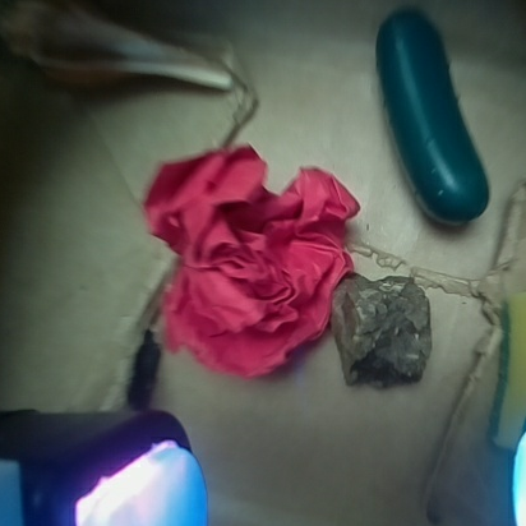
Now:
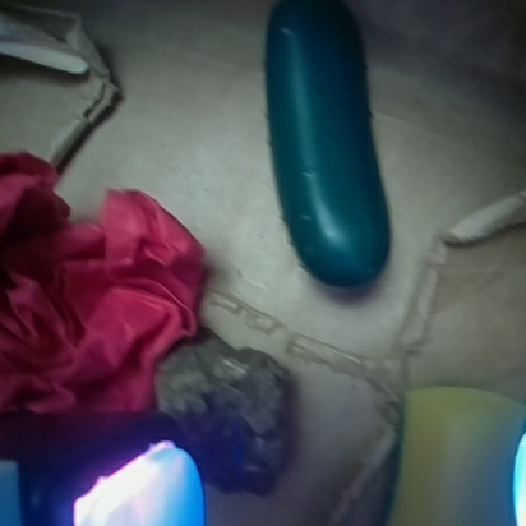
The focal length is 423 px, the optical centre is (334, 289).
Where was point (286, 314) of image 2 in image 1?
[407, 253]
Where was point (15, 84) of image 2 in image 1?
[166, 99]
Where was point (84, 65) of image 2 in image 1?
[229, 80]
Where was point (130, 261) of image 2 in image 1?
[317, 218]
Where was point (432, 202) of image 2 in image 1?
[504, 159]
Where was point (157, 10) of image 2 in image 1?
[275, 33]
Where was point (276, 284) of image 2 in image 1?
[395, 232]
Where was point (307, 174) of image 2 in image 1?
[428, 143]
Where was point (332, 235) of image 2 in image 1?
[452, 183]
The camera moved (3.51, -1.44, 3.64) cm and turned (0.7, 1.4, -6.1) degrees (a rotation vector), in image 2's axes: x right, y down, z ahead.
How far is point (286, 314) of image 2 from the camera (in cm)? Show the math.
Match in image 1: (407, 253)
Lens distortion: small
Corrected for the turn = (407, 253) rotated by (-0.7, -1.4, 6.1) degrees = (399, 266)
Disparity in x = 399 − 286 = 113 px
Pixels from centre = 399 − 334 = 65 px
Depth = (focal length × move right − pixels from centre × move ahead) / disparity = (423 × 3.51 − 65 × 3.64) / 113 = (1484.73 − 236.6) / 113 = 1248.13 / 113 = 11.0 cm
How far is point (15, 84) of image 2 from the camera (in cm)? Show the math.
Match in image 1: (166, 99)
Lens distortion: too large to triangulate
Depth ≈ 11.2 cm
